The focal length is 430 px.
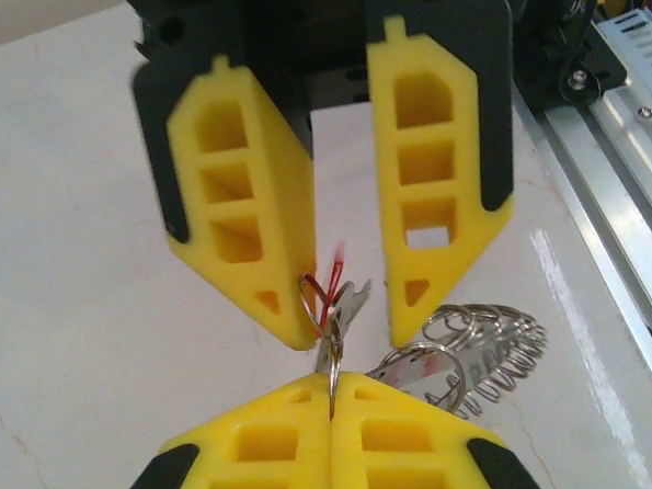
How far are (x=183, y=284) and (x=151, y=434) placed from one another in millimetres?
104

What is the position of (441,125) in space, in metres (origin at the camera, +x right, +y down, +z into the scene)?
(0.022, -0.023, 0.081)

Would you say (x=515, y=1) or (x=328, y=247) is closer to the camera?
(x=515, y=1)

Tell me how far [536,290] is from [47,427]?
1.105 ft

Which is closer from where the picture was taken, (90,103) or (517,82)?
(517,82)

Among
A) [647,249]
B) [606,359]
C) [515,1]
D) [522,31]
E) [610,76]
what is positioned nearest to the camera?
[515,1]

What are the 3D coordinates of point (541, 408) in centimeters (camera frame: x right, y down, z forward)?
(11.6, 8.8, 23.1)

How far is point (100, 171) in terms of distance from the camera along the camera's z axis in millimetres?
409

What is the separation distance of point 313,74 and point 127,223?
29.9 centimetres

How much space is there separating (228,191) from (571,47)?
33.0 cm

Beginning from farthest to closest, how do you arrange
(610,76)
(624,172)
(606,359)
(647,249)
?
(610,76) → (624,172) → (647,249) → (606,359)

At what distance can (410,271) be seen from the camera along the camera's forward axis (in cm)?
8.8

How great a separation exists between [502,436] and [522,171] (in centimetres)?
17.5

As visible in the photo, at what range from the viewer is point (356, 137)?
1.153ft

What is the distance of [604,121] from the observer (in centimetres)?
30.1

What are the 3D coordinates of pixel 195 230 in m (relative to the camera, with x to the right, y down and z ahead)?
(-0.028, -0.003, 0.094)

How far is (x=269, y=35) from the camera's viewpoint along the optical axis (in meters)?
0.104

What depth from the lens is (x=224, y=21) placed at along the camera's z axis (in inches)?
3.45

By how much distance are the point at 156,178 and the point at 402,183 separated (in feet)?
0.174

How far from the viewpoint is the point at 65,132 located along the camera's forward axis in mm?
451

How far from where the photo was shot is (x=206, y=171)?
0.092 m

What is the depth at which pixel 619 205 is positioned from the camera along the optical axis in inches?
10.69

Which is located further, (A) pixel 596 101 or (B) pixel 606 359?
(A) pixel 596 101
